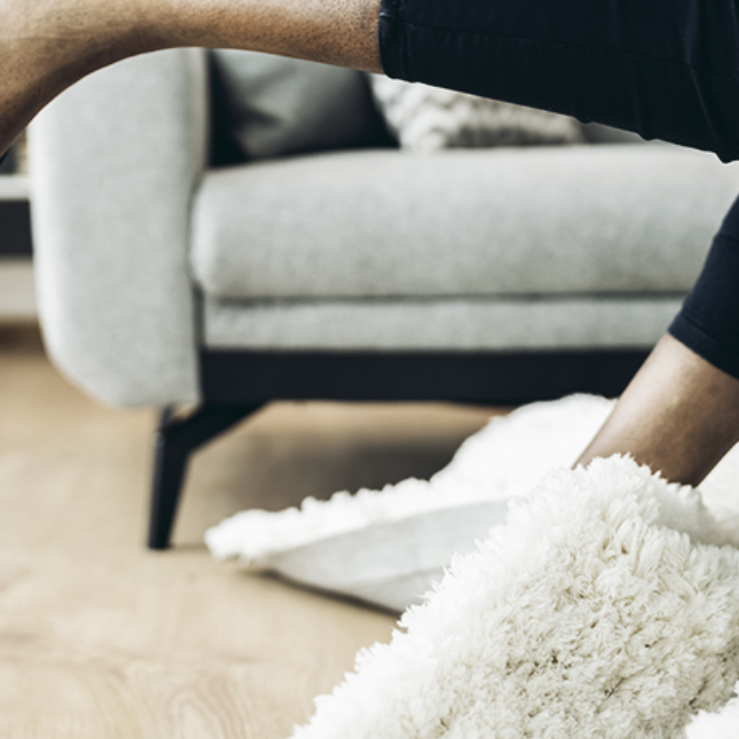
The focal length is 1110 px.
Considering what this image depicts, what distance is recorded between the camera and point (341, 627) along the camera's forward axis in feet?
3.12

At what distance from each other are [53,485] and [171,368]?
351 millimetres

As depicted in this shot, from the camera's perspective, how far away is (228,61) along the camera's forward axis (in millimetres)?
1341

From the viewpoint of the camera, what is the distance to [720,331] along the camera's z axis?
27.1 inches

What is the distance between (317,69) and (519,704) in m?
0.96

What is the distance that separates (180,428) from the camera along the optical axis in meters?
1.17

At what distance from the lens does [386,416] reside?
69.9 inches

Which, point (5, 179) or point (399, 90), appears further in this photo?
point (5, 179)

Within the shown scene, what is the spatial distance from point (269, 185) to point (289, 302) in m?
0.12

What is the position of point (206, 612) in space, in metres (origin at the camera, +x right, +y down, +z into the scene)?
(-0.14, 0.21, 0.99)

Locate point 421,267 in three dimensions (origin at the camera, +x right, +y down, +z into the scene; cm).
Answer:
(5, -11, 113)

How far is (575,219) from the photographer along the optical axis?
3.69 feet

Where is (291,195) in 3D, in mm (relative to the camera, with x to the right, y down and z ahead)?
(-80, -180, 1140)

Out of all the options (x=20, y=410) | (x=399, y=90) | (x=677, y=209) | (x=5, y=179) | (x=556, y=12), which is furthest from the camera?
(x=5, y=179)

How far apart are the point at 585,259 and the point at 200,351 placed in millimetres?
413

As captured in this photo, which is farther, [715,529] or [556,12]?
[715,529]

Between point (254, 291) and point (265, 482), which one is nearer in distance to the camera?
point (254, 291)

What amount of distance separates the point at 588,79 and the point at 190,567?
71cm

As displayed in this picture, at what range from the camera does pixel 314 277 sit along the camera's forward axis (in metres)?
1.14

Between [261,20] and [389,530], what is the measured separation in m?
0.48

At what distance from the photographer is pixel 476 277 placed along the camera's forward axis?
1.14 metres

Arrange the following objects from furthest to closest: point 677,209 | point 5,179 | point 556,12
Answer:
point 5,179 > point 677,209 > point 556,12

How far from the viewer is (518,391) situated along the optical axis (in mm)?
1181
